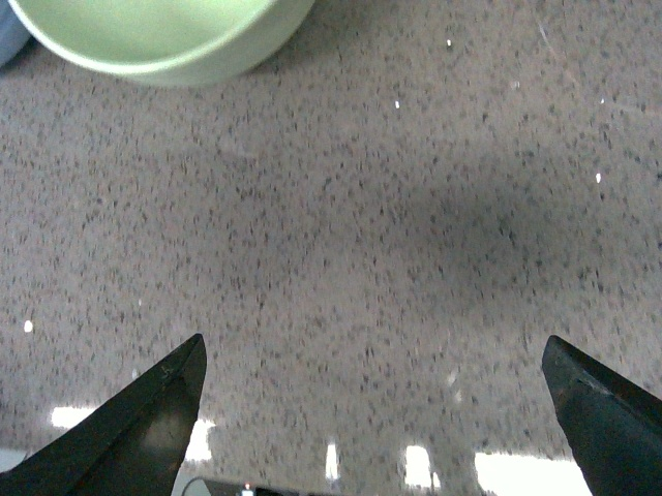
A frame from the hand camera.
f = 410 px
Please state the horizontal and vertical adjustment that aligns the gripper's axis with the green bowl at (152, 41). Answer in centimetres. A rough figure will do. left 9, then up 6
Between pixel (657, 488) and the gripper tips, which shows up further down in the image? pixel (657, 488)
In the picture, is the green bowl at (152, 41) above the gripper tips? yes
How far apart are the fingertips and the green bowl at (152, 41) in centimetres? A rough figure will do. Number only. 18
